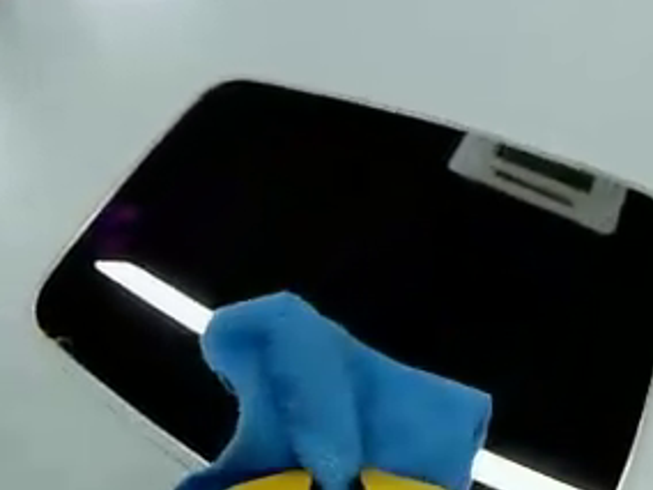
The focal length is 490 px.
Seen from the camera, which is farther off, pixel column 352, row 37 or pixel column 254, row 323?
pixel column 352, row 37
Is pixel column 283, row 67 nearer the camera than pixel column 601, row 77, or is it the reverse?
pixel column 601, row 77
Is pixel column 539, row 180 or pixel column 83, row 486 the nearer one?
pixel column 83, row 486
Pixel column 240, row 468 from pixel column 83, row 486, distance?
0.075 meters
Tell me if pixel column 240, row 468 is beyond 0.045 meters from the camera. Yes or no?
yes
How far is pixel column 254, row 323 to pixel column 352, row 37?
0.193 meters
